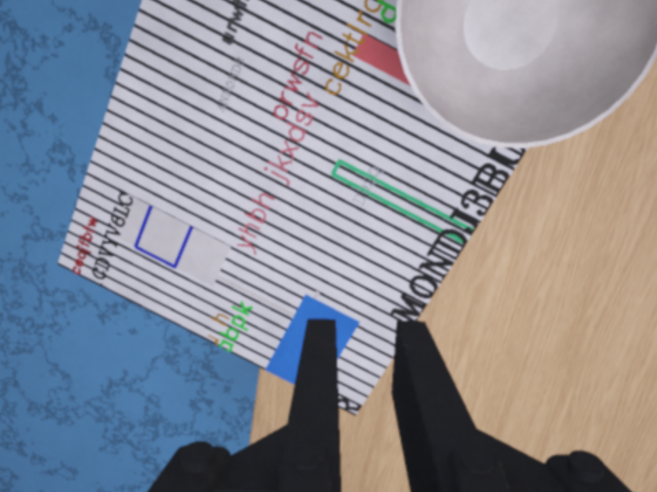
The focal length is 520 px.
The distance from the camera to the bowl seen at <528, 52> is 39 cm.
Pixel <369, 226> is at a depth of 45 cm.
The nearer to the camera, of pixel <480, 39> and pixel <232, 162>, is pixel <480, 39>.
Of pixel <47, 62> and pixel <232, 30>, the more distant from the viewpoint is pixel <47, 62>.
The distance from the camera to pixel <521, 262> comes out to 45 cm.
Looking through the camera, pixel <627, 277> is about 44 cm away.
Measured in 3D, the distance from pixel <627, 277> to the bowl seen at <528, 52> is 20 cm.
